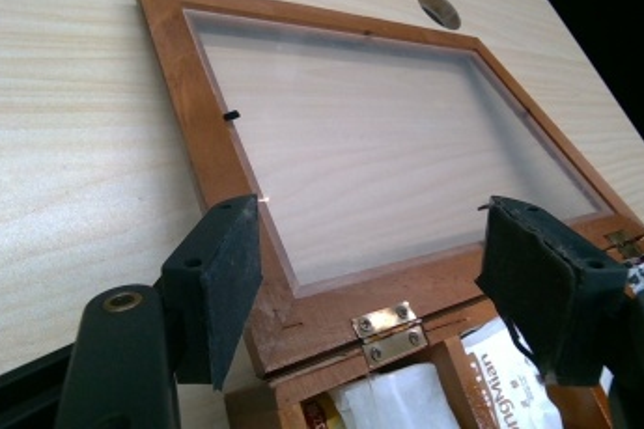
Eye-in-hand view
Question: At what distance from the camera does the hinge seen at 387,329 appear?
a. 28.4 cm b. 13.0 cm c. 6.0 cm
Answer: b

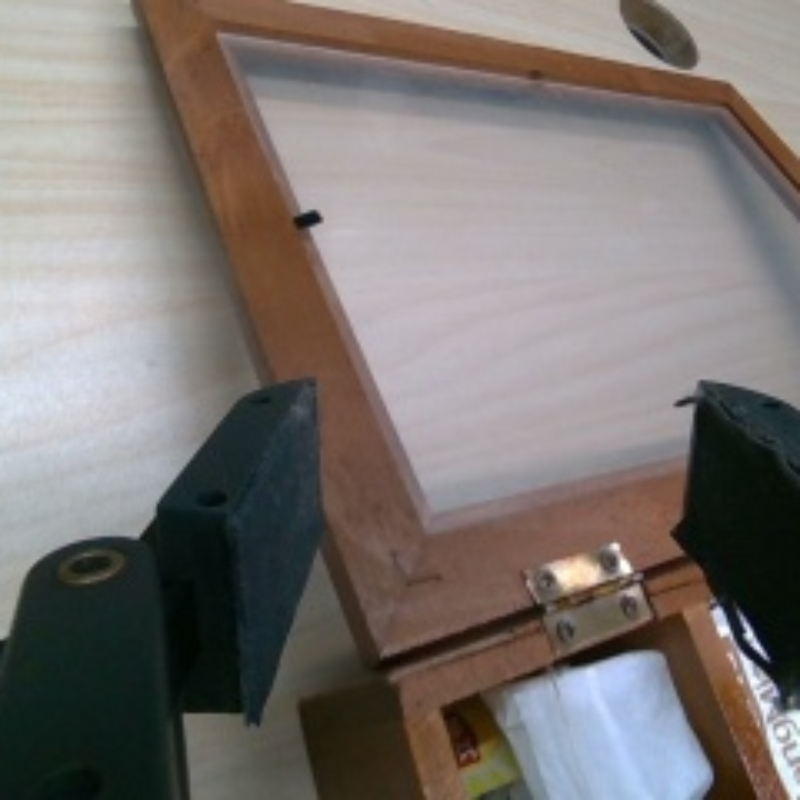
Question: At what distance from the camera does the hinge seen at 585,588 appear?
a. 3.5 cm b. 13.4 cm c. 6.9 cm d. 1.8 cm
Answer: b

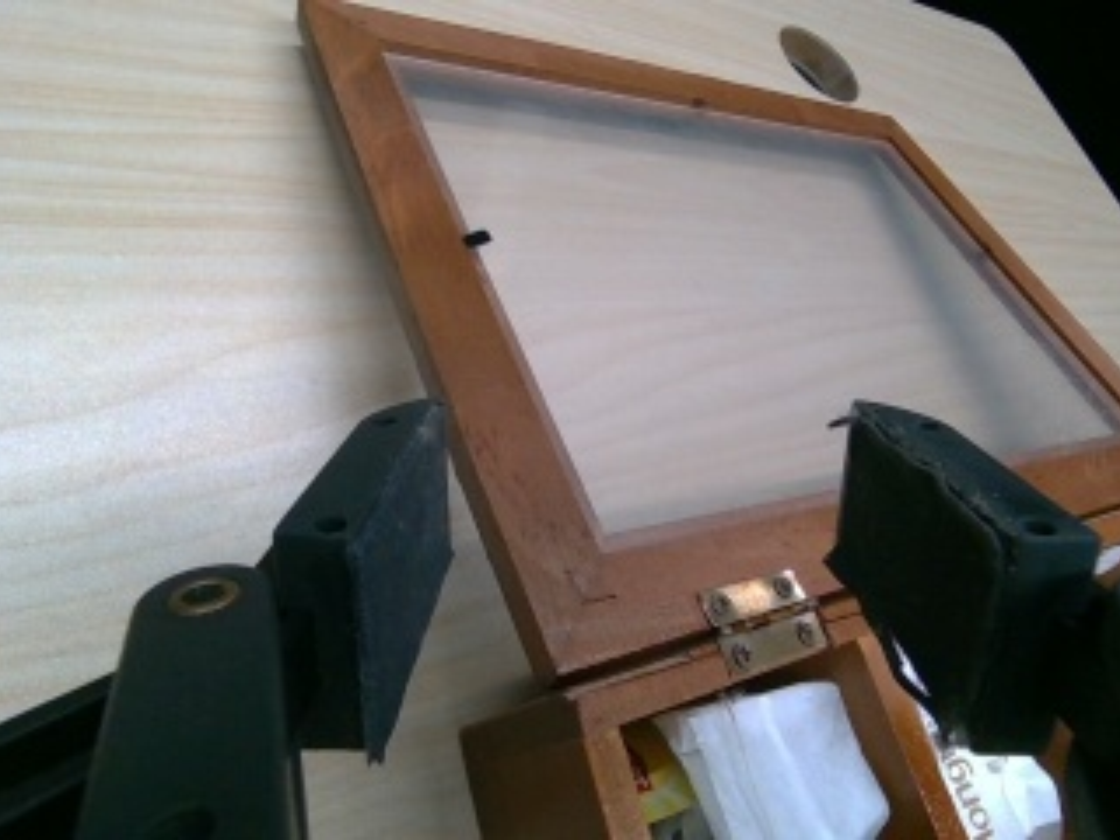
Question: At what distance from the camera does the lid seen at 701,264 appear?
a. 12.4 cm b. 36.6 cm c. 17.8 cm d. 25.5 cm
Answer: d

